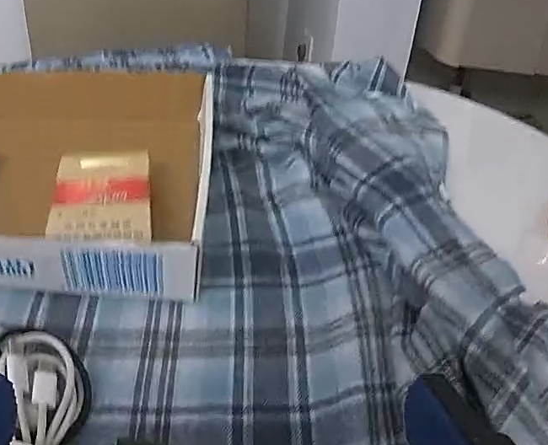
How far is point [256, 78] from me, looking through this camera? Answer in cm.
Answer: approx. 40.6 cm
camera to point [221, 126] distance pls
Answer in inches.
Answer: approx. 15.1 in
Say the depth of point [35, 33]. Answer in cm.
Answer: approx. 106.0 cm
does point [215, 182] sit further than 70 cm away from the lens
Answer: nope
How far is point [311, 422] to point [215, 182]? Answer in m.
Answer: approx. 0.172 m
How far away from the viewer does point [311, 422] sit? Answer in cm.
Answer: approx. 21.2 cm
